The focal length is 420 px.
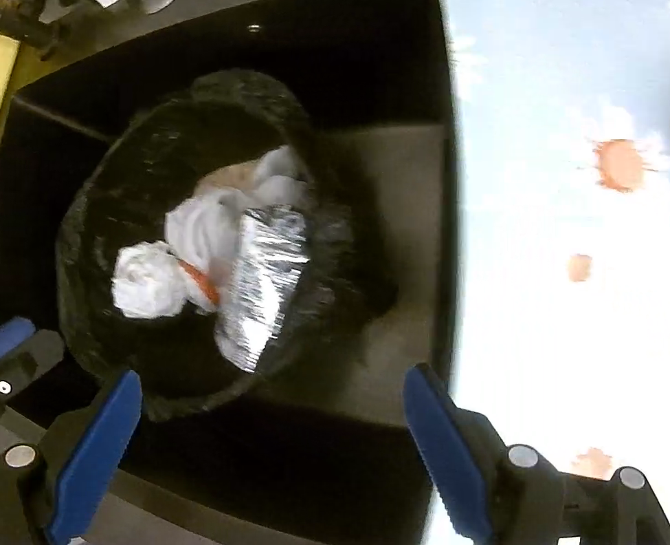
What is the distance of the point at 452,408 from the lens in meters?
0.095

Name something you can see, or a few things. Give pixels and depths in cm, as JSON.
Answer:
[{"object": "black crinkled plastic bag", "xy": [109, 222], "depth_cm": 35.6}, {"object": "flowered countertop", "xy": [583, 98], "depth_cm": 16.2}]

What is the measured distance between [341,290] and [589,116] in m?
0.171

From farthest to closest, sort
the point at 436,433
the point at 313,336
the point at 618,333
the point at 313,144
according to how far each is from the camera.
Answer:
the point at 313,144 > the point at 313,336 > the point at 618,333 > the point at 436,433

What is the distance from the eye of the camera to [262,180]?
12.21 inches

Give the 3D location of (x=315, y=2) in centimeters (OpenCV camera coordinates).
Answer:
(-0.6, -16.2, 21.8)

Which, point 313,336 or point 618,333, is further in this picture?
point 313,336

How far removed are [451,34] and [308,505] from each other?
265 millimetres

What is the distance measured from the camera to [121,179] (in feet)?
1.146

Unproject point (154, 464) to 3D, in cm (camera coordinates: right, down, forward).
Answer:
(-11.4, 12.8, 23.9)

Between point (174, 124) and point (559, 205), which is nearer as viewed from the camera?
point (559, 205)

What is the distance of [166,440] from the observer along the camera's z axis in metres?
0.280

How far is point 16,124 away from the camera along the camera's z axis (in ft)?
1.035

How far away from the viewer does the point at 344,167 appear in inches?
15.43

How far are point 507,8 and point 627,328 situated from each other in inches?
6.36

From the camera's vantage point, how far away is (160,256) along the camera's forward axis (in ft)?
1.051

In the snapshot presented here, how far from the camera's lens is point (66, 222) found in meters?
0.315

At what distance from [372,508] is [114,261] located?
31.6cm
